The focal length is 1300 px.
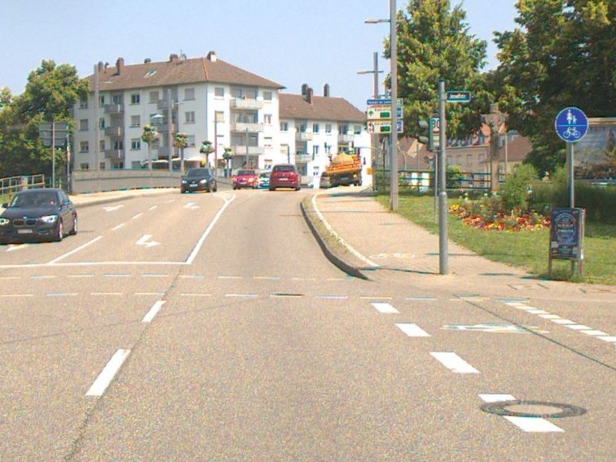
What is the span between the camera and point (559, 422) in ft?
31.0

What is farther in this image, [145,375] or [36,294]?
[36,294]

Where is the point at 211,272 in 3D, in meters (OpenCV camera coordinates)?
(-1.93, 0.78, 26.09)

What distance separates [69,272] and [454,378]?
15619mm

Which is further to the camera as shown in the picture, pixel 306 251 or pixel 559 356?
pixel 306 251

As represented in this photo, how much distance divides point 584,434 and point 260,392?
2898mm

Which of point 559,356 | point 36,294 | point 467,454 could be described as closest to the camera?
point 467,454

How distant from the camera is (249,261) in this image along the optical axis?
1160 inches

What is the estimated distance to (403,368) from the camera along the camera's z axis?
12.2m

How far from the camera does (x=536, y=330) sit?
16.1 m

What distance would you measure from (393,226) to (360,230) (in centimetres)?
130

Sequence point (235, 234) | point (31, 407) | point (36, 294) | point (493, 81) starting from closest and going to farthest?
point (31, 407)
point (36, 294)
point (235, 234)
point (493, 81)

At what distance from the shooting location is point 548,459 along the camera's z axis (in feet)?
26.4

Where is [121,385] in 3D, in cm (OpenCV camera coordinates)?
(-158, 124, 1097)

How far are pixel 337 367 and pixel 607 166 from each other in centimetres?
3526

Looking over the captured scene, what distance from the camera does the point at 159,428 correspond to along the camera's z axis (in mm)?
9049

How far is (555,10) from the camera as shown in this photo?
57.0 meters

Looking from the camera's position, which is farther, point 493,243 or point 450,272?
point 493,243

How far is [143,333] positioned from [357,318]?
3.31 metres

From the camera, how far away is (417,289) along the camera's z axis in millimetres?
22812

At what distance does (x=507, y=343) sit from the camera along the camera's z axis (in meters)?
14.5

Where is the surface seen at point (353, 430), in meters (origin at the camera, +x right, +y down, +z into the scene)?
(0.31, 1.30, 8.92)

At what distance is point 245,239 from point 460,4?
1031 inches
